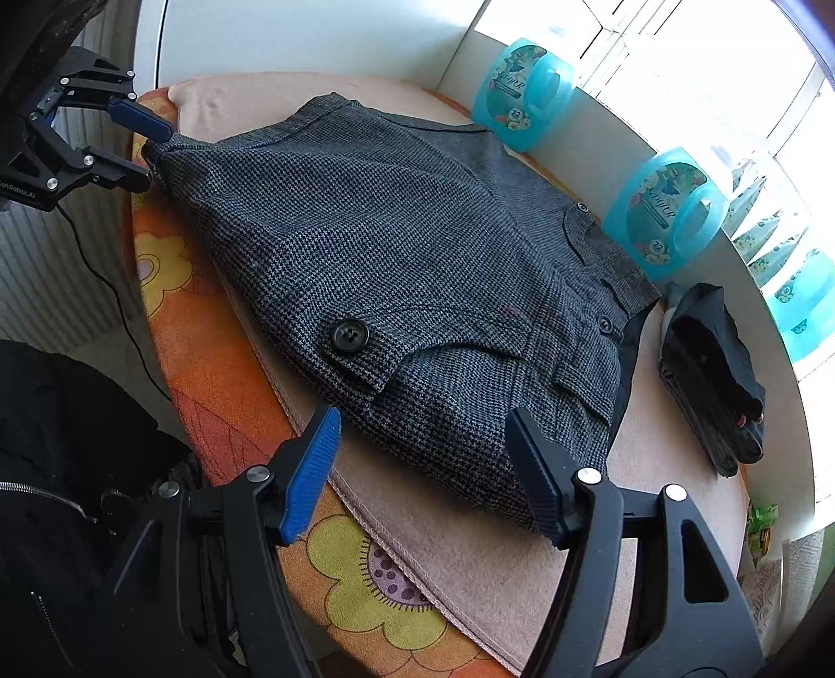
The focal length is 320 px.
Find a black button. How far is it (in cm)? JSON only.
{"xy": [349, 335], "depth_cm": 14.2}
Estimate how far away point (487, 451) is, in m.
0.129
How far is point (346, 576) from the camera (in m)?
0.107
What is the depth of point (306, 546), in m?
0.108
